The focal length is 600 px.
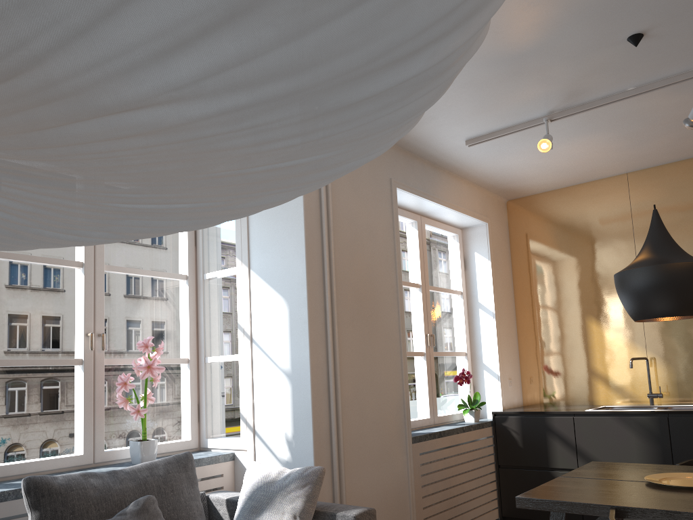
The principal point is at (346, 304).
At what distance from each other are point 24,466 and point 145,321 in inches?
1970

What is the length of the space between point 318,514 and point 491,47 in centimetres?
235

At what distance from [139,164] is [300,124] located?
176 millimetres

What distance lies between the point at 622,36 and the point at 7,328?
170 feet

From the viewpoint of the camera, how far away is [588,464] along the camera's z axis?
3281mm

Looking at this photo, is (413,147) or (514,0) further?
(413,147)

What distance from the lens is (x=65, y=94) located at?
478 mm

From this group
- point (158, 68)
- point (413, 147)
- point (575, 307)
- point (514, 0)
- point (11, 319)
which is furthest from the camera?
point (11, 319)

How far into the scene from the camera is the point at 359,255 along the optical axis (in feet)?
12.1

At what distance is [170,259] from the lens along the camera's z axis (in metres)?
52.0

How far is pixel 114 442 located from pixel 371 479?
161 ft

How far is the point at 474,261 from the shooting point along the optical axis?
526 centimetres

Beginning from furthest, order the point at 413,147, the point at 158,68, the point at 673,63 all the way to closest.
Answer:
the point at 413,147, the point at 673,63, the point at 158,68

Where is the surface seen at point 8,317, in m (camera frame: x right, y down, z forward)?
(-26.45, 1.01, 46.82)

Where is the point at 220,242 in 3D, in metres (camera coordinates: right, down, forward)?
(-10.93, -5.39, 51.81)

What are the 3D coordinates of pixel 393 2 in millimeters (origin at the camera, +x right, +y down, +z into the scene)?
(38, -242, 479)

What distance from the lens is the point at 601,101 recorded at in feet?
11.7

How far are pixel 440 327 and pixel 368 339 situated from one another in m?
50.1

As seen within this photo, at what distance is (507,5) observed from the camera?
2.60m

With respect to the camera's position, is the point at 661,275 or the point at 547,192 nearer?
the point at 661,275

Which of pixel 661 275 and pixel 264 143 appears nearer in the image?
pixel 264 143

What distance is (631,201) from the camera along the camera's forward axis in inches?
194

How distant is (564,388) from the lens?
517 cm
